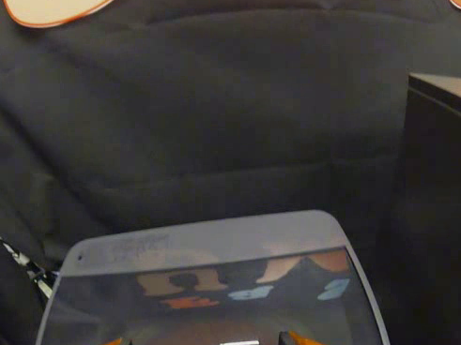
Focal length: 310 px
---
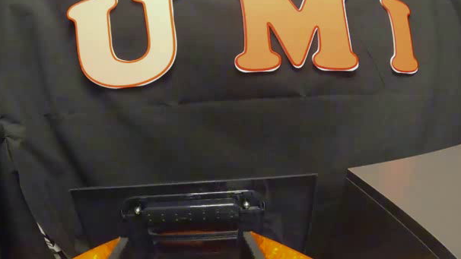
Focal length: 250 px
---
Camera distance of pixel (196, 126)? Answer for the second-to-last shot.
458 mm from the camera.
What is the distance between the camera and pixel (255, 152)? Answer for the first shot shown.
485 mm or so.
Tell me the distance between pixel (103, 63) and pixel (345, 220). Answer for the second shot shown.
Just about 714 mm.
